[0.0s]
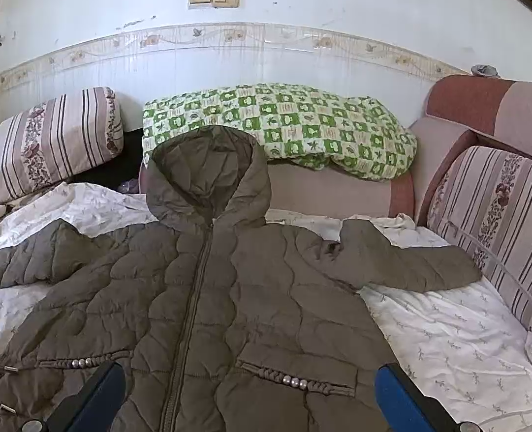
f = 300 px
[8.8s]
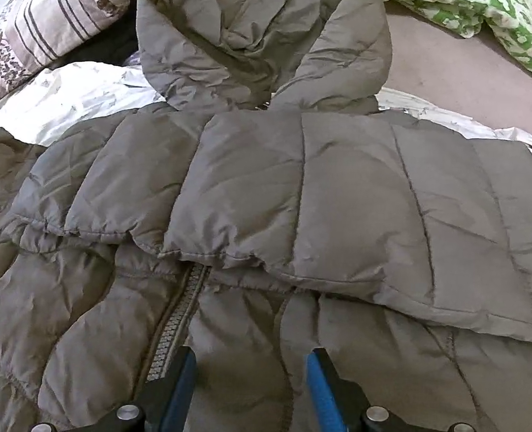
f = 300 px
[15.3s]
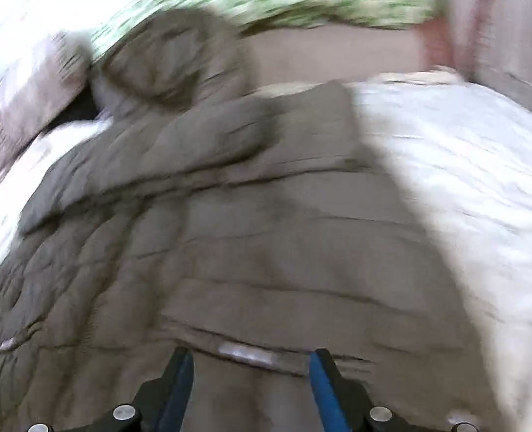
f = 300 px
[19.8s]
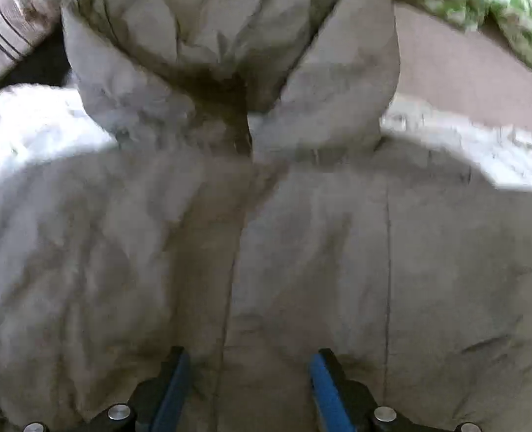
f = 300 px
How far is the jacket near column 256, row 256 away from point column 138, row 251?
0.06 m
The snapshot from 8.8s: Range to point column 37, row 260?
0.16 m
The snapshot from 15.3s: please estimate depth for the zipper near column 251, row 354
0.15 m
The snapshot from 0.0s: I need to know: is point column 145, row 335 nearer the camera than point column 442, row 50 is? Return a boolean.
true
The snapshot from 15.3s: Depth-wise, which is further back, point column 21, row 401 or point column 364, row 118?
point column 364, row 118
